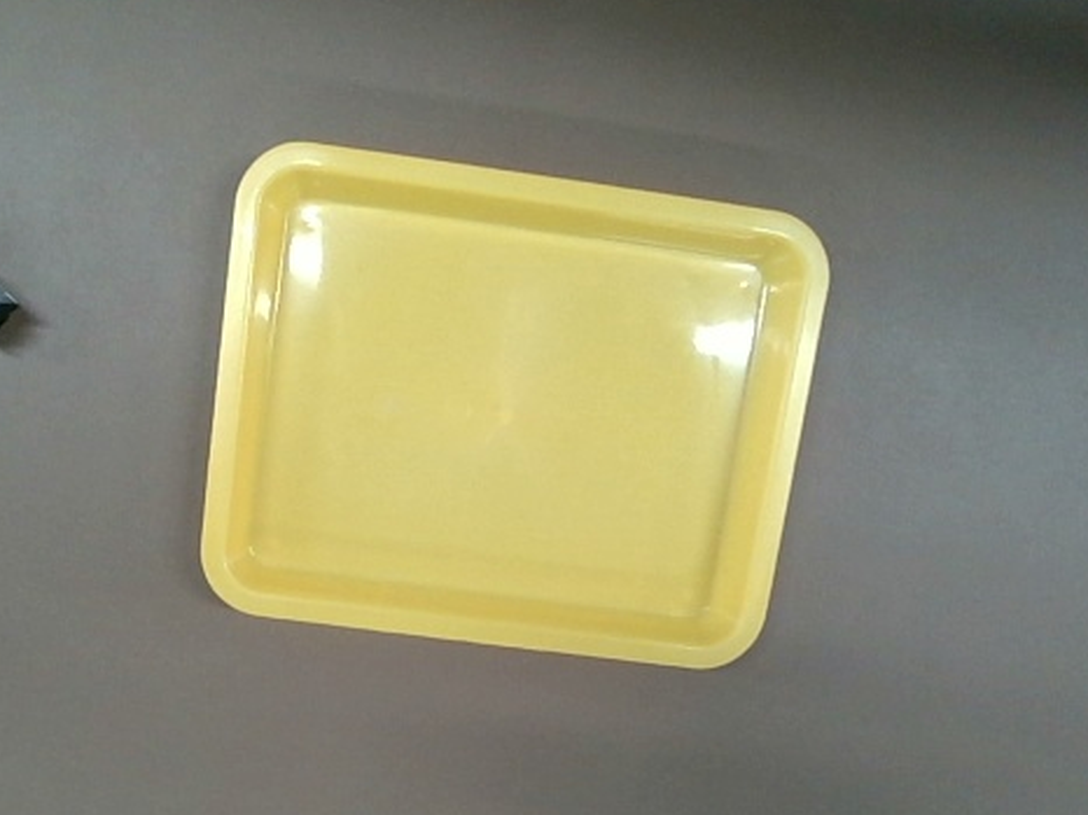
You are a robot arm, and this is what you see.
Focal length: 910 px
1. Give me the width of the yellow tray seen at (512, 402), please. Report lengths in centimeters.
33.9 centimeters.
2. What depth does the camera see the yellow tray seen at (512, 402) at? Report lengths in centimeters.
54.1 centimeters.
